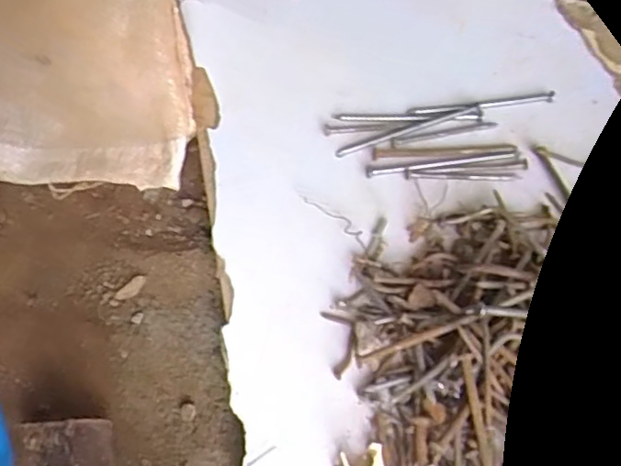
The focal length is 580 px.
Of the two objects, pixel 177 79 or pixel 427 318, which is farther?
pixel 177 79

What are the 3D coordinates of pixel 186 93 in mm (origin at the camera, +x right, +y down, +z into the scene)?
(-87, -98, 406)

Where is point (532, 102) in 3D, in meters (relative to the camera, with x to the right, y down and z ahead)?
(0.160, -0.094, 0.419)

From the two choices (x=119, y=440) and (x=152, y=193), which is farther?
(x=152, y=193)

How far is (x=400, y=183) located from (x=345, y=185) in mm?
36

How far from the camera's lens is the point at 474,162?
389mm

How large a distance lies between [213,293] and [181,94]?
0.143 metres

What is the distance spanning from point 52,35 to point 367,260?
0.283 m

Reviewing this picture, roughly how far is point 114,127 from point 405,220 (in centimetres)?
22.1

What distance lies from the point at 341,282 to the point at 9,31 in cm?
31.8

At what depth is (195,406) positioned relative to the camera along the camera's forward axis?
1.051ft

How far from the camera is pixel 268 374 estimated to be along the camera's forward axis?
0.314 meters

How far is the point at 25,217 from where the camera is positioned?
407mm

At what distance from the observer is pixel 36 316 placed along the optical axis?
357 millimetres

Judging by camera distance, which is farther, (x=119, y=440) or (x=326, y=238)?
(x=326, y=238)

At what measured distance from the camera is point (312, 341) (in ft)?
1.067

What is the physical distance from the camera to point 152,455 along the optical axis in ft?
1.007

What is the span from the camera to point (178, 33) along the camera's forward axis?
15.99 inches

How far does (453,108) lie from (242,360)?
22.7 centimetres

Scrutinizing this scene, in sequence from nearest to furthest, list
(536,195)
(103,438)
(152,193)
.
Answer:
(103,438) → (536,195) → (152,193)

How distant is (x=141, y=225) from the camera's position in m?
0.400

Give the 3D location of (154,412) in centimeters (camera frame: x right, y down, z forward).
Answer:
(-8.6, 9.9, 32.0)

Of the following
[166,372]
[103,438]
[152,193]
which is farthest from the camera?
[152,193]
